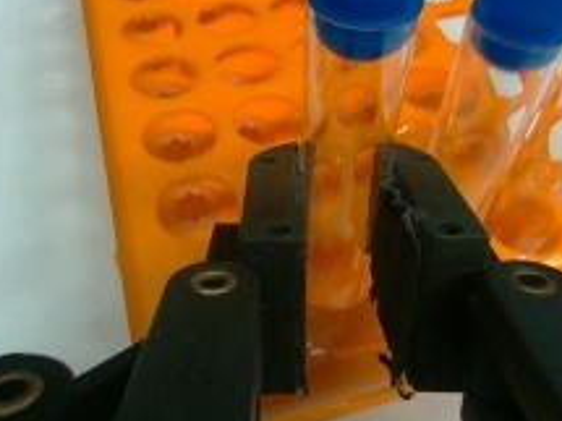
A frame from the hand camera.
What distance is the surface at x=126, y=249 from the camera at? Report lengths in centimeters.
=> I'd estimate 12.0 cm.
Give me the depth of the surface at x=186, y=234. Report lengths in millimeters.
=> Approximately 124 mm.
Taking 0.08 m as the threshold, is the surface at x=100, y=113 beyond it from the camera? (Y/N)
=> Y
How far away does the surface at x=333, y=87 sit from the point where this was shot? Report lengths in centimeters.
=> 7.0 cm or so.
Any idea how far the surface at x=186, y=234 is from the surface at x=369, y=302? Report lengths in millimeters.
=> They're about 48 mm apart.
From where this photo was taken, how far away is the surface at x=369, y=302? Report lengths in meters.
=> That's 0.092 m.
